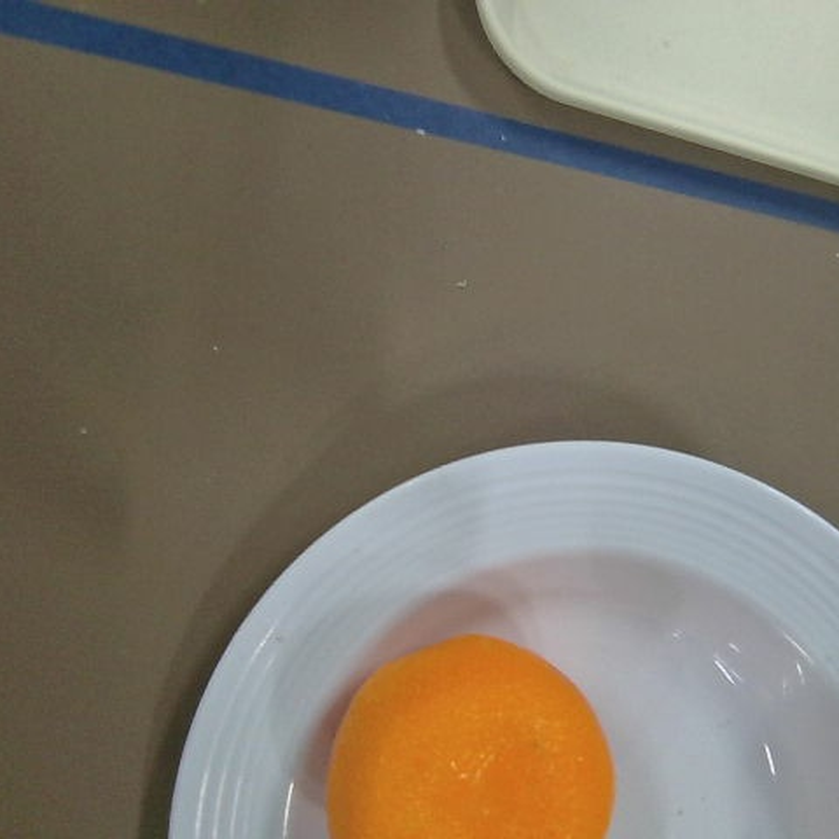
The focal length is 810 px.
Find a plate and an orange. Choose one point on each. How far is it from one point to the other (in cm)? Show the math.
Plate: at (771, 689), depth ≈ 26.7 cm
Orange: at (469, 741), depth ≈ 20.8 cm
Gap across the image ≈ 9.6 cm
Depth gap = 26.7 - 20.8 = 5.9 cm
Distance = √(gap across the image² + depth gap²) = √(9.6² + 5.9²) = 11.3 cm
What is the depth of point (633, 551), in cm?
23.5
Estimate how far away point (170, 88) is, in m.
0.222
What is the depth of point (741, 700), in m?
0.267
